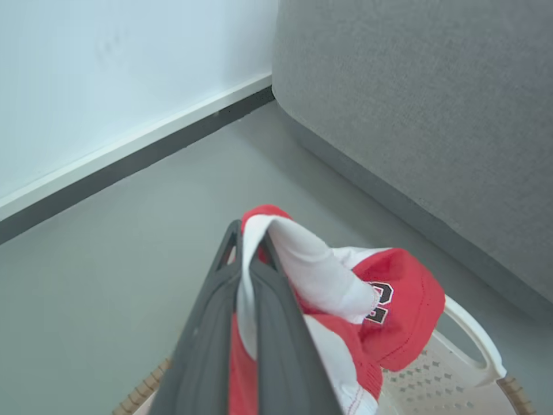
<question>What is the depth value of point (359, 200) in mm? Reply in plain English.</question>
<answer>Somewhere near 476 mm.</answer>
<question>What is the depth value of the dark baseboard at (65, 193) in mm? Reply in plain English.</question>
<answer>Somewhere near 395 mm.</answer>
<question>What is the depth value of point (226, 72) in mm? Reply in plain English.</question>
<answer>Somewhere near 489 mm.</answer>
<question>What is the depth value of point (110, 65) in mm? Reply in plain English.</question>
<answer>Somewhere near 348 mm.</answer>
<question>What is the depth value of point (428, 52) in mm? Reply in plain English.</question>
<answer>Somewhere near 267 mm.</answer>
